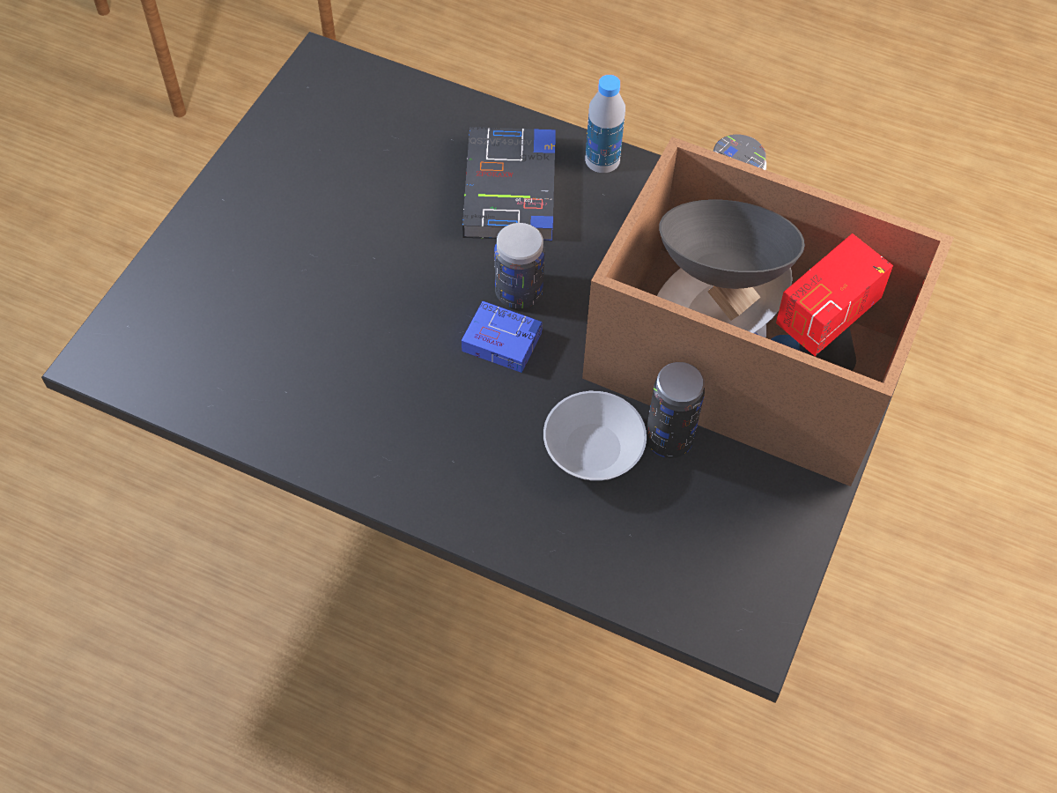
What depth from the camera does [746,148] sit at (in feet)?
6.227

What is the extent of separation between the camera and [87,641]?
2371 millimetres

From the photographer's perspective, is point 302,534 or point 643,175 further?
point 302,534

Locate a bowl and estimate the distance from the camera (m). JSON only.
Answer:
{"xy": [730, 242], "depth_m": 1.793}

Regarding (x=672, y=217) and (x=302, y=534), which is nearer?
(x=672, y=217)

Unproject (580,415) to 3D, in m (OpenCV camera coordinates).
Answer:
(0.068, 0.025, 1.818)

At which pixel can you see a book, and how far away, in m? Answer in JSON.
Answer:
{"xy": [508, 181], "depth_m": 2.007}

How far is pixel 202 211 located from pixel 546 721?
3.291 ft

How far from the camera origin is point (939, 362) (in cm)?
270.4

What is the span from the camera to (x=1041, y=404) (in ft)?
8.713

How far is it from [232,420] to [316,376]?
126 mm

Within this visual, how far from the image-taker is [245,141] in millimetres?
2078

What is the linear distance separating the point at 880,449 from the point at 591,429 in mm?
974

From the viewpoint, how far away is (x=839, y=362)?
5.738 feet

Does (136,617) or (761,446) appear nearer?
(761,446)

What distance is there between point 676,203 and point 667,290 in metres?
0.125

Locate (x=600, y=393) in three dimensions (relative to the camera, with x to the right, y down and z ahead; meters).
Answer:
(0.094, -0.004, 1.807)

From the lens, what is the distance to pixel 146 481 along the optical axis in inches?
99.87

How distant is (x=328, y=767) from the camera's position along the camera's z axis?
2.263 m
